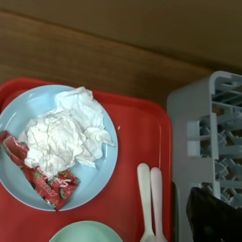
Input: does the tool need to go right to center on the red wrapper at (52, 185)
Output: nope
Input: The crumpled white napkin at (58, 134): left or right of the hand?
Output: left
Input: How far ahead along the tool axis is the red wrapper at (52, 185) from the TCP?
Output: 0.172 meters
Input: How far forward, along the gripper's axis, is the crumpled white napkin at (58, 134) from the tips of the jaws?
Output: 0.225 meters
